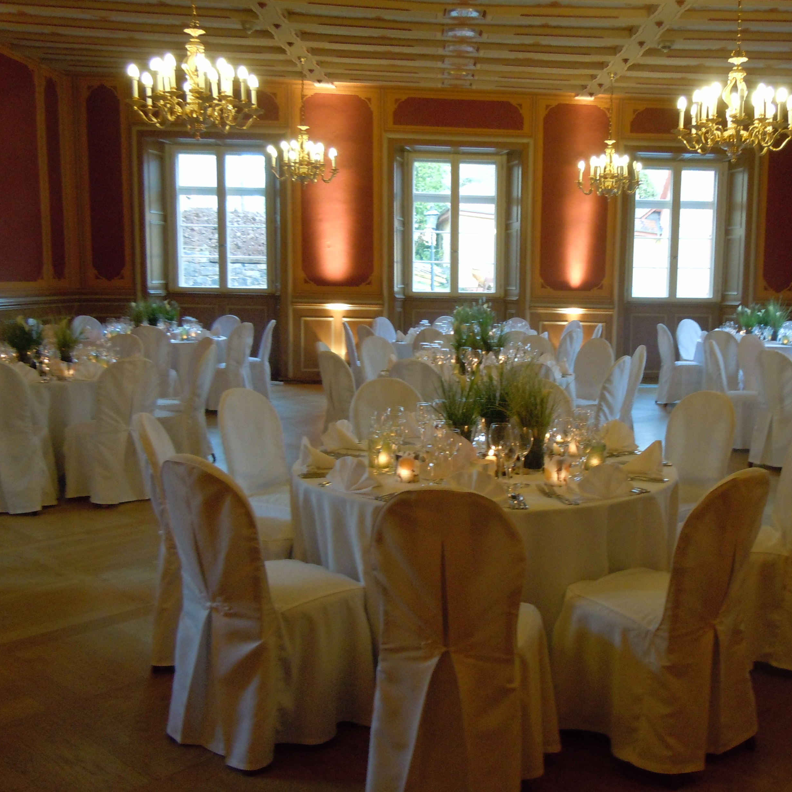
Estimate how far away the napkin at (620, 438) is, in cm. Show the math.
Opposite edges: (599, 436), (634, 436)
Real size ≈ 15.6 cm
Size in pixels = 634 - 599 = 35 px
Focal length ≈ 910 px
Depth = focal length * real size / size in pixels = 910 * 15.6 / 35 = 405.6 cm
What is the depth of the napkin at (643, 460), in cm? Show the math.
Opposite edges: (622, 466), (662, 466)
Real size ≈ 15.8 cm
Size in pixels = 662 - 622 = 40 px
Depth = focal length * real size / size in pixels = 910 * 15.8 / 40 = 359.4 cm
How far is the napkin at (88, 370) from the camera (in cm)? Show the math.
Opposite edges: (74, 370), (103, 370)
Real size ≈ 20.6 cm
Size in pixels = 103 - 74 = 29 px
Depth = focal length * real size / size in pixels = 910 * 20.6 / 29 = 646.4 cm
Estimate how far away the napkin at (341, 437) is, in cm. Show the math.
Opposite edges: (322, 446), (366, 446)
Real size ≈ 18.0 cm
Size in pixels = 366 - 322 = 44 px
Depth = focal length * real size / size in pixels = 910 * 18.0 / 44 = 372.3 cm
